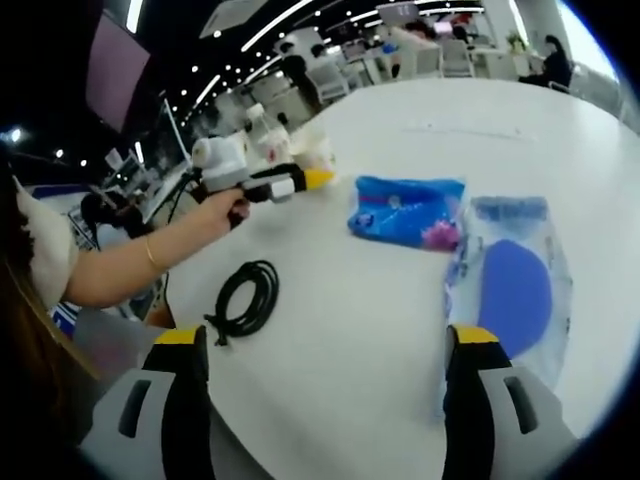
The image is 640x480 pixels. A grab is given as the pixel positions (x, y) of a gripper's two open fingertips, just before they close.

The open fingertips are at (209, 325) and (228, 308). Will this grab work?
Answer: Yes

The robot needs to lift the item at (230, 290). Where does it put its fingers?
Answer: [[214, 335], [233, 314]]

